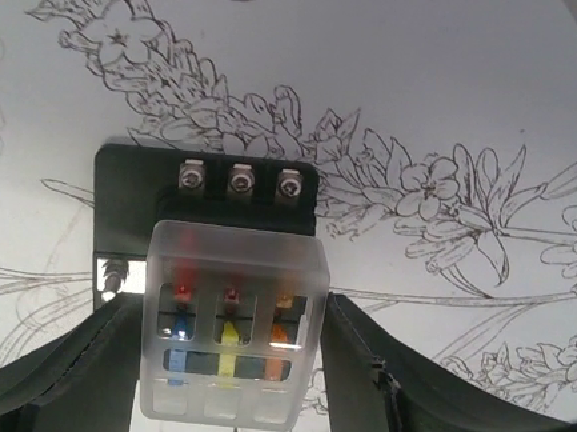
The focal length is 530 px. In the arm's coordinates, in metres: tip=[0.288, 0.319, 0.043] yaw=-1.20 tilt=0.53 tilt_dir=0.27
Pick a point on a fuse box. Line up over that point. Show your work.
Fuse box: at (235, 296)
Where the gripper would land: (217, 306)
Offset right in the picture ≈ 0.005 m
Offset up in the picture ≈ 0.004 m
Picture right, in the arm's axes = (cos(yaw), sin(yaw)) = (cos(-1.20), sin(-1.20)) = (0.362, -0.932)
Picture up, in the arm's axes = (-sin(yaw), cos(yaw)) = (0.932, 0.362)
Move = offset right × picture right + offset up × picture up = 0.005 × (0.362, -0.932) + 0.004 × (0.932, 0.362) = (0.006, -0.003) m
Goal = tip + move = (0.288, 0.319) + (0.006, -0.003) = (0.294, 0.316) m
Length of the move = √(0.006² + (-0.003)²) = 0.007 m
Lined up already (within 0.02 m)? 0.007 < 0.02, so yes
